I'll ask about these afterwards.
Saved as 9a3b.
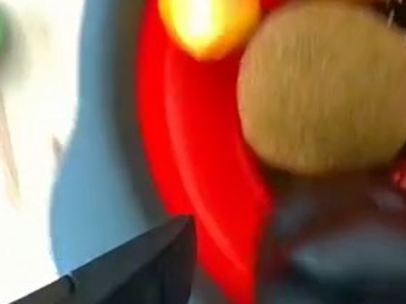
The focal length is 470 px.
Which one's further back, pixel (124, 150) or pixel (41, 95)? pixel (41, 95)
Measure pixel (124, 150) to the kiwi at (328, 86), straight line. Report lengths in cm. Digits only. 5.8
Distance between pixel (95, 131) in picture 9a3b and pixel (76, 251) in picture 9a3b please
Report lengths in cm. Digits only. 3.3
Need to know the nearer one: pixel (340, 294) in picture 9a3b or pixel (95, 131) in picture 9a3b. pixel (340, 294) in picture 9a3b
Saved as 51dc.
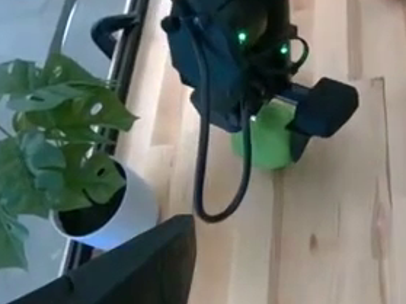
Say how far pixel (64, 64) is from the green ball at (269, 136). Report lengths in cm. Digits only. 20.6
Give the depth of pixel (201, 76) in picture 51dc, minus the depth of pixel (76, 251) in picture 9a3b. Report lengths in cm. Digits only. 23.3
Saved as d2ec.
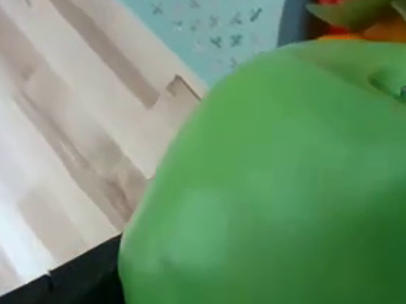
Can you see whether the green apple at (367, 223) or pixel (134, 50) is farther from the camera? pixel (134, 50)
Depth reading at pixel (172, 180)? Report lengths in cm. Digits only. 7.6
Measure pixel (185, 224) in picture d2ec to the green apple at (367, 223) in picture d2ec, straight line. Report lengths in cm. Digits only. 2.6
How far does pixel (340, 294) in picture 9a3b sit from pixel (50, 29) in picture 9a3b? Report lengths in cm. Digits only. 34.7
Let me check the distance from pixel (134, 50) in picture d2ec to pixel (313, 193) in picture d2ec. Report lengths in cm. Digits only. 39.9
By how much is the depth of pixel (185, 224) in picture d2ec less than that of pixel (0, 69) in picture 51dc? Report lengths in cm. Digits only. 38.6
